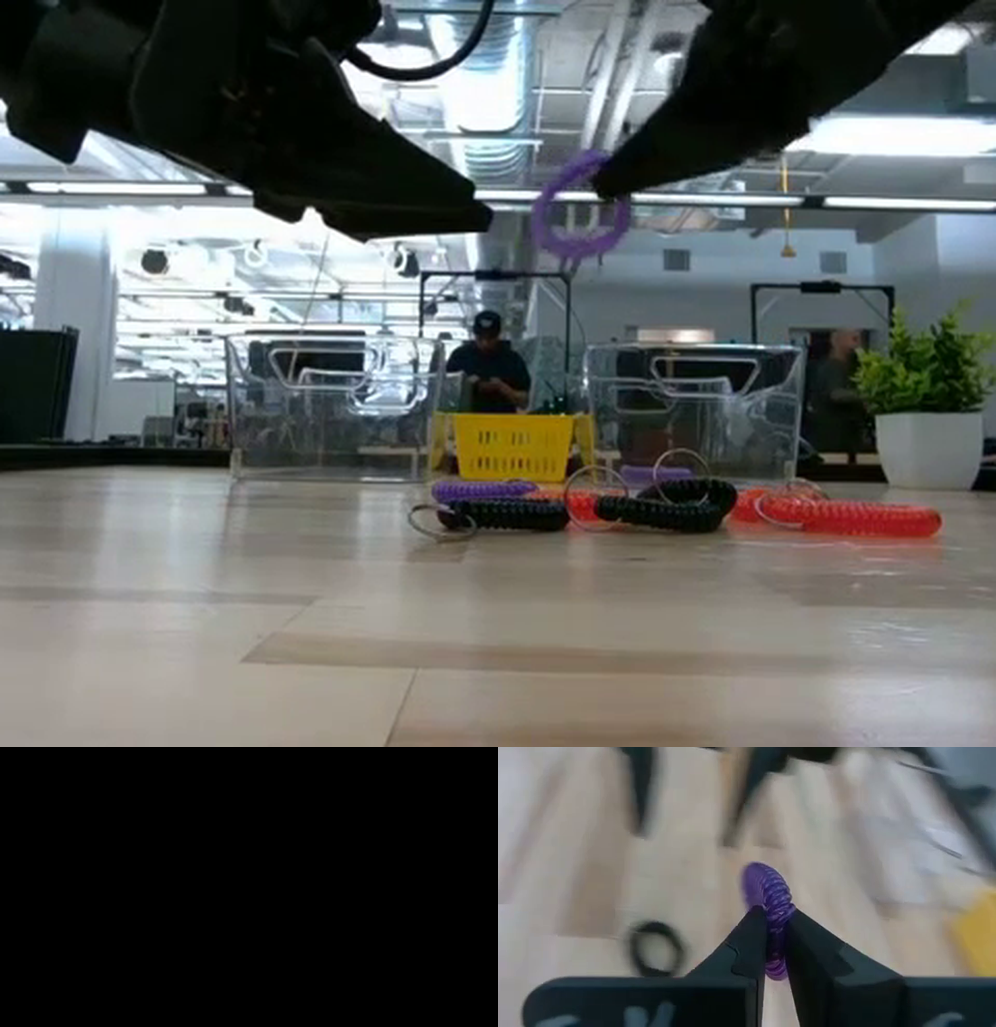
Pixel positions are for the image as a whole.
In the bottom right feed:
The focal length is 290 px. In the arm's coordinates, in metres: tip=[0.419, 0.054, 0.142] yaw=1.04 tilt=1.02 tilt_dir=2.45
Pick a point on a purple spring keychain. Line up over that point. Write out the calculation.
Purple spring keychain: at (768, 902)
Where the gripper would land: (774, 916)
Gap right in the picture ≈ -0.005 m
Gap up in the picture ≈ 0.001 m
Picture right, in the arm's axes = (cos(yaw), sin(yaw)) = (cos(1.04), sin(1.04)) = (0.506, 0.862)
Picture up, in the arm's axes = (-sin(yaw), cos(yaw)) = (-0.862, 0.506)
Move = gap right × picture right + gap up × picture up = -0.005 × (0.506, 0.862) + 0.001 × (-0.862, 0.506) = (-0.003, -0.004) m
Goal = tip + move = (0.419, 0.054) + (-0.003, -0.004) = (0.416, 0.050) m
Distance to move = √((-0.003)² + (-0.004)²) = 0.005 m
Lined up to begin with (within 0.02 m)? 0.005 < 0.02, so yes
